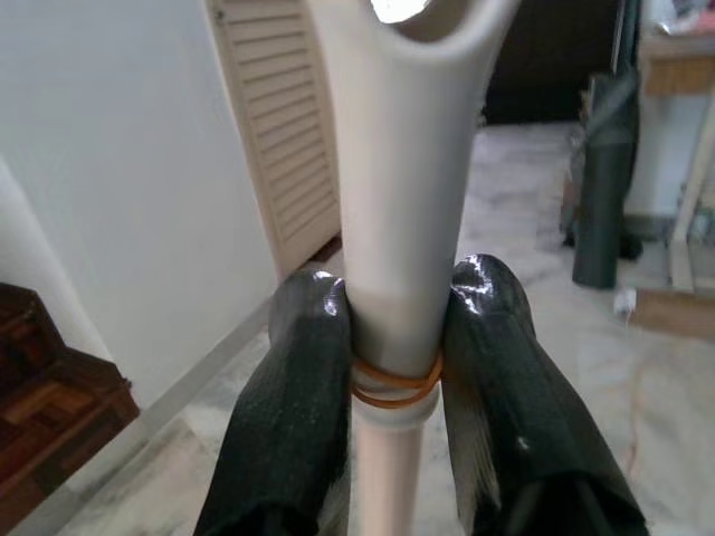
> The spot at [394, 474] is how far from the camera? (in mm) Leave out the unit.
121
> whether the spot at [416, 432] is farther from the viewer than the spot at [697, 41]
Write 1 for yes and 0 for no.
0
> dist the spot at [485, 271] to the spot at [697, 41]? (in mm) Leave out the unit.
1253
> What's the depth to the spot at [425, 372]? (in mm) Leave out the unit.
92
